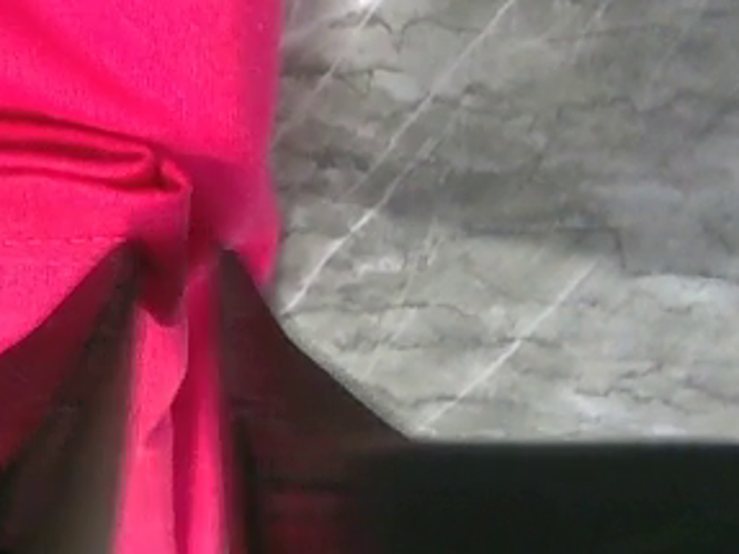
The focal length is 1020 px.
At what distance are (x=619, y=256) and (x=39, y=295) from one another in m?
0.10

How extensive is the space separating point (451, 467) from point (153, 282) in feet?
0.43

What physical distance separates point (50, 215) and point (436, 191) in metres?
0.06

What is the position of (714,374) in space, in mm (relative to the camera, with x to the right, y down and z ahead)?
(55, 15, 177)

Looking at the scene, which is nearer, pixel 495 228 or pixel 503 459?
pixel 503 459

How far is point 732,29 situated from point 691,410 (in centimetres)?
6.9

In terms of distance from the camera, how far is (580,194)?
0.16 metres

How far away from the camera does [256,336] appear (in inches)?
4.30

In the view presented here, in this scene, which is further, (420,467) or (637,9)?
(637,9)

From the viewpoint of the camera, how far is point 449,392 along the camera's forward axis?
0.616 feet

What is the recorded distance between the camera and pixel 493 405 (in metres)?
0.19

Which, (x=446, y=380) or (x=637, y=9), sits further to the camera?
(x=446, y=380)

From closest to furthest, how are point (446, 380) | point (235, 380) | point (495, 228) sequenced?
point (235, 380) < point (495, 228) < point (446, 380)

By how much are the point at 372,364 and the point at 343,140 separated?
4.6 centimetres

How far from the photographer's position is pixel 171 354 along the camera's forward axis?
170 mm

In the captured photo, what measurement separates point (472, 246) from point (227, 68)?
51 mm

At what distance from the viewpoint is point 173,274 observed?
160mm

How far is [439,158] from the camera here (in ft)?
0.52

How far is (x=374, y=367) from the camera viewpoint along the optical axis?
0.19 metres

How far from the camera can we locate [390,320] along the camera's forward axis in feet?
0.59

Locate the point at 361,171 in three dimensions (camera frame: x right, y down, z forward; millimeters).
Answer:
(-1, -17, 162)

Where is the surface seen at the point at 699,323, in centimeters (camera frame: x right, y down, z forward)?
(5.1, 0.7, 17.1)

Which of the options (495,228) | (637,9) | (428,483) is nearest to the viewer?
(428,483)
